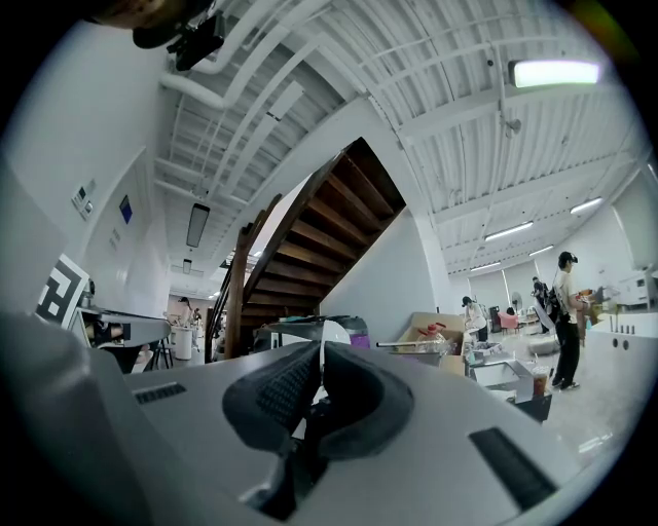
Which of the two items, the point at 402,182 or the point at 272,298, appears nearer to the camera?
the point at 402,182

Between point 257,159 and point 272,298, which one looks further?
point 272,298

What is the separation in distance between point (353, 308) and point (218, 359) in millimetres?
1995

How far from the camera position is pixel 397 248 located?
1943mm

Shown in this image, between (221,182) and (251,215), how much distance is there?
584mm

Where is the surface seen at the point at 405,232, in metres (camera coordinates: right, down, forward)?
(1.078, -0.449, 1.916)

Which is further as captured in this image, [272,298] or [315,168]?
[272,298]

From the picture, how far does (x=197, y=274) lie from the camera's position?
399.9 centimetres

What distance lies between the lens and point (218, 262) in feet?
10.57

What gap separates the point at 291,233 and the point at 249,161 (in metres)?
0.76

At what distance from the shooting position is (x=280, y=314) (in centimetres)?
230.8

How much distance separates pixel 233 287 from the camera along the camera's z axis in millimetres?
1728

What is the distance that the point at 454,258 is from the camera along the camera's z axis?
3.87 m

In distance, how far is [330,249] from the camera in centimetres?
185.1

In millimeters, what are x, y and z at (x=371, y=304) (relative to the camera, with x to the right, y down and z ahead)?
(627, 520, 2007)

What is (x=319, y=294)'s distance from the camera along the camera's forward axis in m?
2.42

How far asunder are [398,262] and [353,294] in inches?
30.51

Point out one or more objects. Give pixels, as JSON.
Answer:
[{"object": "thin handle", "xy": [322, 360]}]
